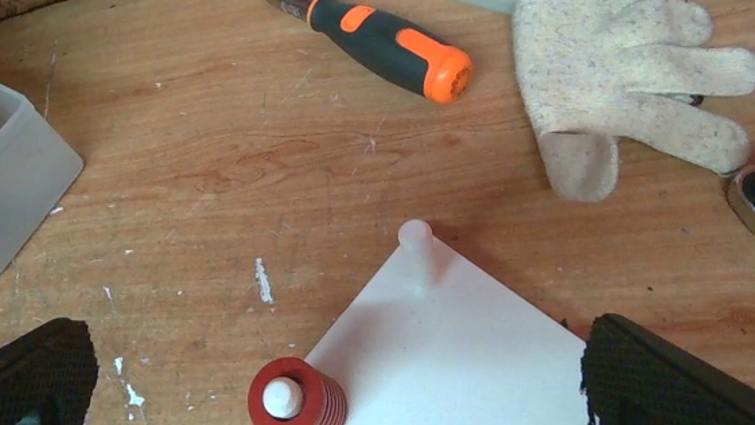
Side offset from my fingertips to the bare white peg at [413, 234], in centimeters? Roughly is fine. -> Right by 3 cm
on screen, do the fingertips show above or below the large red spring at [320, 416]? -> Above
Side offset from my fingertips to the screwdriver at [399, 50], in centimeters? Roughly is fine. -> Right by 3 cm
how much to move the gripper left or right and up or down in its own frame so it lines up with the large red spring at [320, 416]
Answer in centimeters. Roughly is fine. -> Left by 1 cm; down by 10 cm
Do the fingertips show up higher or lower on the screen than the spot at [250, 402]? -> Higher
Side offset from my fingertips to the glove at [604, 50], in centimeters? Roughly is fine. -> Right by 15 cm
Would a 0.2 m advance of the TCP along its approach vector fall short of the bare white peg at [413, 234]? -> No
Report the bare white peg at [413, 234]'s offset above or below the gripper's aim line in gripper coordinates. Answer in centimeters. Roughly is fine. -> Down by 5 cm
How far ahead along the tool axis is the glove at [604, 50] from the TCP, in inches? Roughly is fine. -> Approximately 9 in
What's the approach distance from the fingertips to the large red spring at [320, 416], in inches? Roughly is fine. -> Approximately 2 in
